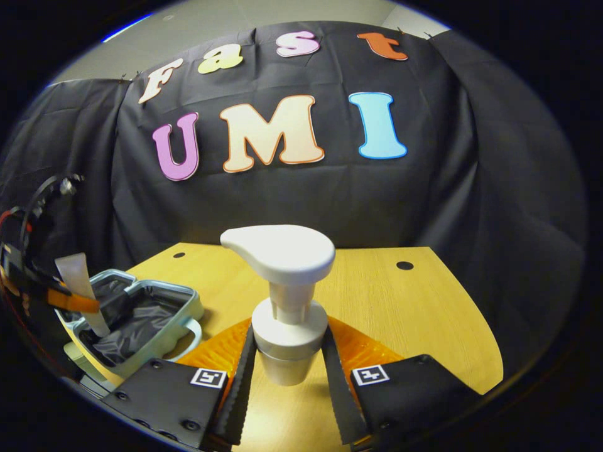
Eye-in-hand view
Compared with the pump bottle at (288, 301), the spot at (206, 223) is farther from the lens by 748 mm.
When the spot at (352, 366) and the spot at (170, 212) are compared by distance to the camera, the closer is the spot at (352, 366).
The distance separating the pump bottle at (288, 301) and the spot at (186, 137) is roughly 924 mm.
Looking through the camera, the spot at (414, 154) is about 659 mm away.
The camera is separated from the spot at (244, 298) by 494 mm.
